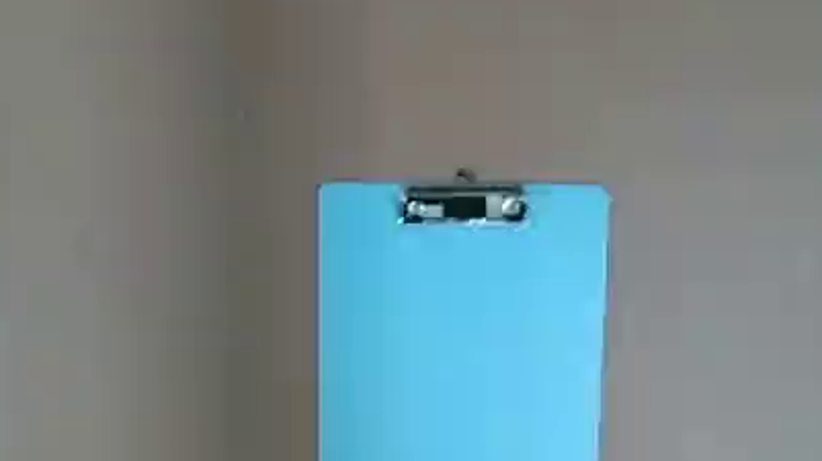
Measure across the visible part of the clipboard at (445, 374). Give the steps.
Physical size ~ 22.3 cm
Edges: (320, 374), (603, 374)
Apparent size = 603 - 320 = 283 px
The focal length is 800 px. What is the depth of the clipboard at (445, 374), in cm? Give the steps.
Depth = focal length * physical size / apparent size = 800 * 22.3 / 283 = 63.0 cm
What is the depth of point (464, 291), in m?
0.616
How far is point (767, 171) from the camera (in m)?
0.609
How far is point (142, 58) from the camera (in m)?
0.587
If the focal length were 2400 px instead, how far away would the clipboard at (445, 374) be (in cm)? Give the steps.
Depth = focal length * physical size / apparent size = 2400 * 22.3 / 283 = 189.1 cm
